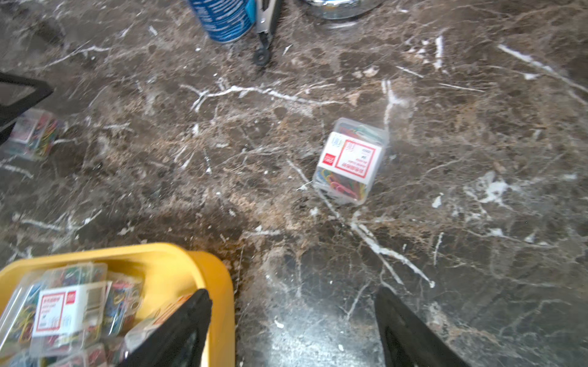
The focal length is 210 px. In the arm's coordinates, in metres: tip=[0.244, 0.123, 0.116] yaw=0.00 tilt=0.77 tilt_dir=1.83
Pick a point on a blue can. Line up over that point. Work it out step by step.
Blue can: at (227, 20)
Where the gripper would land: (320, 271)
Gap right in the picture ≈ -0.107 m
Gap up in the picture ≈ 0.277 m
Picture right, in the arm's axes = (cos(yaw), sin(yaw)) = (cos(0.00), sin(0.00)) = (1.000, 0.000)
Picture up, in the arm's axes = (-sin(yaw), cos(yaw)) = (0.000, 1.000)
Move = gap right * picture right + gap up * picture up = -0.107 * (1.000, 0.000) + 0.277 * (0.000, 1.000) = (-0.107, 0.277) m
Target = tip + move = (0.244, 0.123) + (-0.107, 0.277) = (0.137, 0.400) m
Distance to move = sqrt((-0.107)^2 + 0.277^2) = 0.297 m
Lined up to begin with (within 0.02 m)? 0.297 >= 0.02, so no
